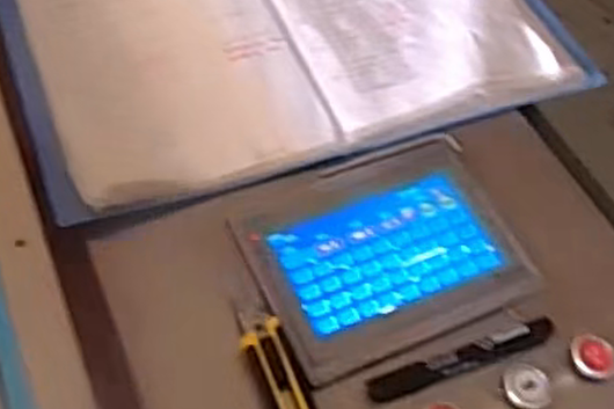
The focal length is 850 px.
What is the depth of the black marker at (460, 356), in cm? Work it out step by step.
Opposite edges: (366, 395), (554, 325)
Physical span across the view ≈ 13.6 cm
Apparent span = √((554 − 366)² + (395 − 325)²) = 201 px
Depth = focal length × physical span / apparent span = 850 × 13.6 / 201 = 57.5 cm
